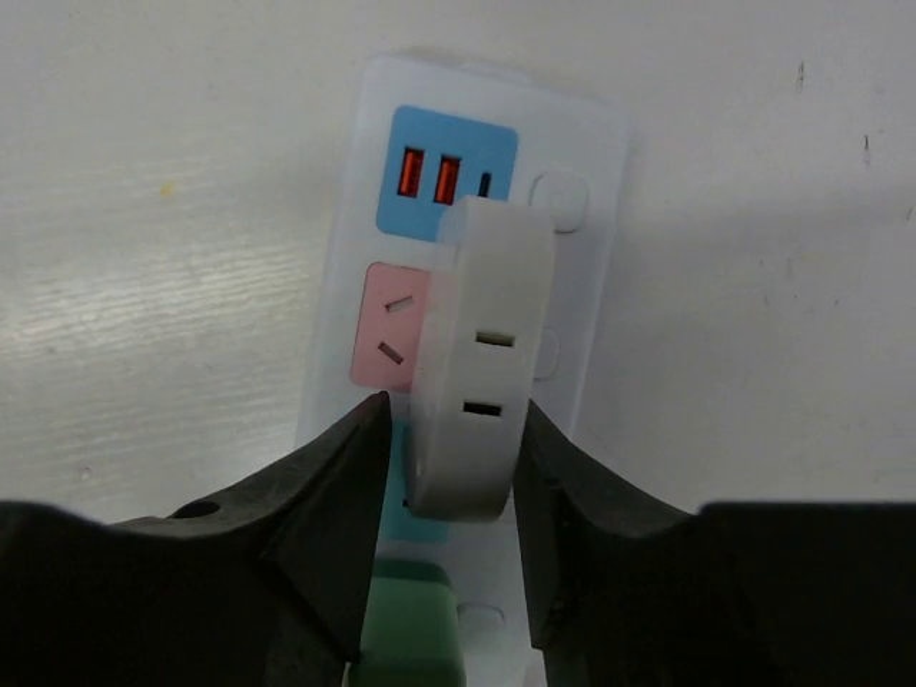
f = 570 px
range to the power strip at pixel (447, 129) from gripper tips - 7.8 cm
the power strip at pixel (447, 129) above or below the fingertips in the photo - above
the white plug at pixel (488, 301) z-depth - 11.2 cm
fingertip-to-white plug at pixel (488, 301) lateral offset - right: 0.9 cm
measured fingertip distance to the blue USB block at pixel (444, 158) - 7.0 cm
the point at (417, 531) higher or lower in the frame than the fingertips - lower
